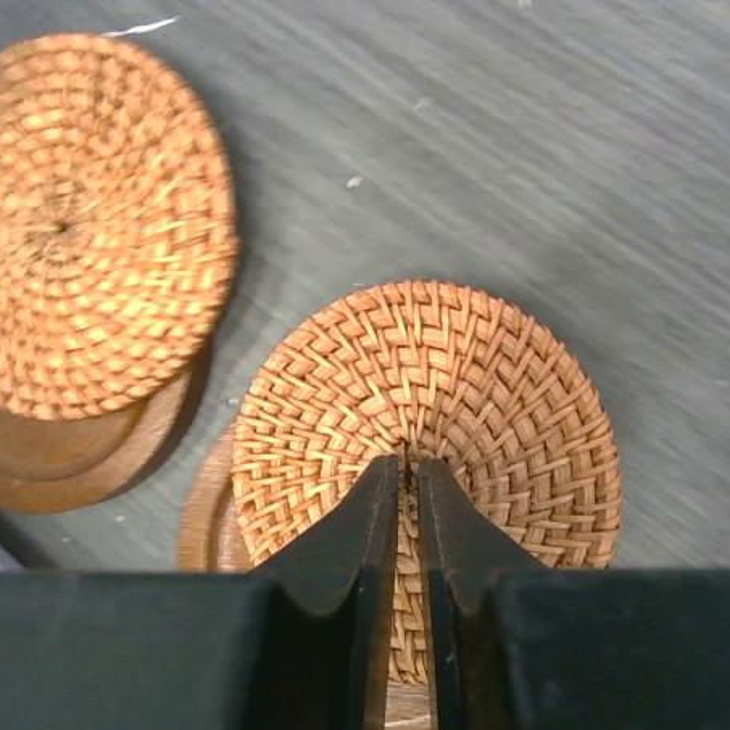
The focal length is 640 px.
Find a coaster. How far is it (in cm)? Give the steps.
Position in the image: (74, 237)
Edges: (73, 36), (73, 418)
Span in the image = 418 - 36 = 382 px
Actual span ≈ 10.5 cm
Distance = focal length · actual span / span in the image = 640 · 10.5 / 382 = 17.6 cm
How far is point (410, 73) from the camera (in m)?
0.168
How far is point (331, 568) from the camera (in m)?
0.081
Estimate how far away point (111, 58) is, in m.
0.169
